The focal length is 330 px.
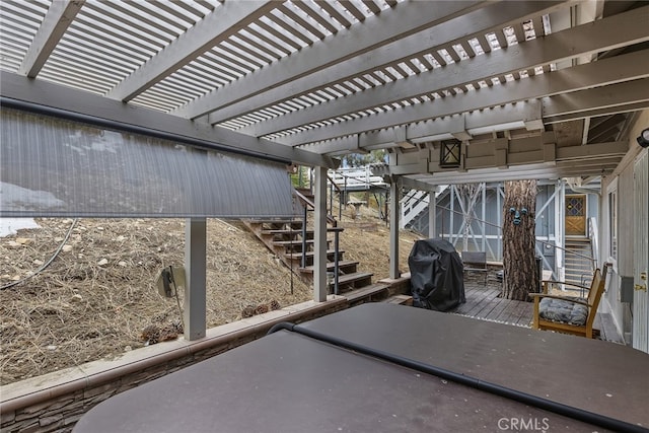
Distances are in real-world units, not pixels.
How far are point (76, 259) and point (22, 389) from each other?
5.99ft

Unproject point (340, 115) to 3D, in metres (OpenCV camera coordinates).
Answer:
(0.14, -0.92, 2.99)

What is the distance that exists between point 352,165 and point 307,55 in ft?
37.3

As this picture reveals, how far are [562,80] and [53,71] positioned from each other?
3.61 m

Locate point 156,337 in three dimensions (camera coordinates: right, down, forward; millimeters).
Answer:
(-1539, 1107, 3014)

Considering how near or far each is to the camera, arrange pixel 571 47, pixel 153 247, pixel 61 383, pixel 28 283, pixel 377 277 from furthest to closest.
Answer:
1. pixel 377 277
2. pixel 153 247
3. pixel 28 283
4. pixel 61 383
5. pixel 571 47

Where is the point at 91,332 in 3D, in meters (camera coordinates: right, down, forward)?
(-2.08, 1.03, 2.93)

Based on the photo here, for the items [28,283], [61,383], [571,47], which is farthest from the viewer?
[28,283]

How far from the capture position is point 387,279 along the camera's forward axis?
19.5 ft

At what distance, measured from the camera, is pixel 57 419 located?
7.29 ft

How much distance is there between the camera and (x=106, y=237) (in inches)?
167

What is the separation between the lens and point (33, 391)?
2148mm

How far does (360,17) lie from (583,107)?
2.11 metres

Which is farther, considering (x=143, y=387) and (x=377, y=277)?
(x=377, y=277)

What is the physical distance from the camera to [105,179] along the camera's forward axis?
7.79 ft

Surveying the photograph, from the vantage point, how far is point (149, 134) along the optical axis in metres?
2.68

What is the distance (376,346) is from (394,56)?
5.40ft

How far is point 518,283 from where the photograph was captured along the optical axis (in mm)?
6336

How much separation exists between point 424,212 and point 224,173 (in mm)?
10716

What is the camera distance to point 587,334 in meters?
3.24

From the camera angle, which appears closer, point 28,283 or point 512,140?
point 28,283

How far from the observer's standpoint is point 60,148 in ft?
7.27
